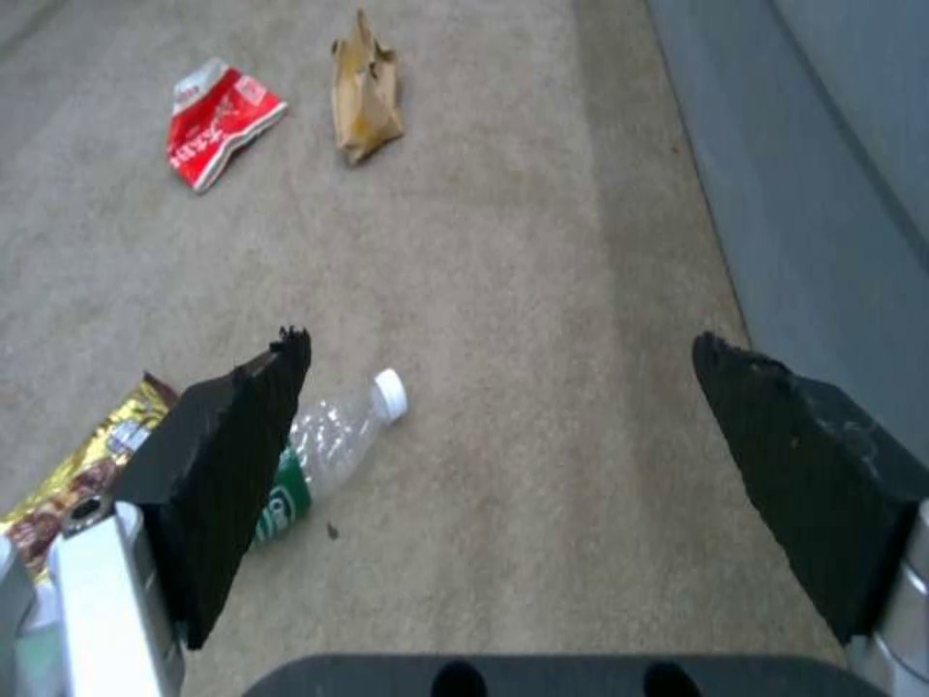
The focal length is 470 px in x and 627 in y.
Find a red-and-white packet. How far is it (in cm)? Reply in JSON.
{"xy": [224, 107], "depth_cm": 63.4}
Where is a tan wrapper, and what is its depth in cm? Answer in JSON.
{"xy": [366, 114], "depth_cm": 57.7}
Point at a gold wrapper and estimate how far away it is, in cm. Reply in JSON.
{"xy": [92, 468], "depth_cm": 38.7}
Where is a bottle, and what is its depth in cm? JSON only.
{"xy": [334, 434], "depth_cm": 35.5}
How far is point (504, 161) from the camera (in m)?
0.584
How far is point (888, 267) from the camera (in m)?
0.249
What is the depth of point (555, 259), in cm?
49.5
